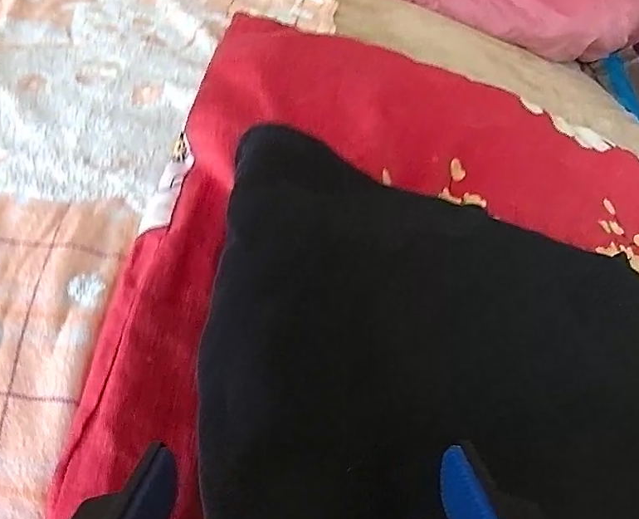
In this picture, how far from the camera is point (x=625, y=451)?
21.4cm
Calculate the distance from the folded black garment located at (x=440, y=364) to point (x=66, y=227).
19.1cm
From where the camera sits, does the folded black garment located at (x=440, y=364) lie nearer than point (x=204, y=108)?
Yep
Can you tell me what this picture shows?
A piece of black fabric lies on a red cloth with gold and white floral designs, on top of a pale, patterned bedspread or blanket, with gripper tips at the bottom edge.
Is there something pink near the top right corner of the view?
Yes, some pink fabric.
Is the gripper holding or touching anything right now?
Its jaws look open with nothing gripped between them, though I can't tell whether they touch the cloth below.
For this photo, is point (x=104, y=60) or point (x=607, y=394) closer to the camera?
Point (x=607, y=394)
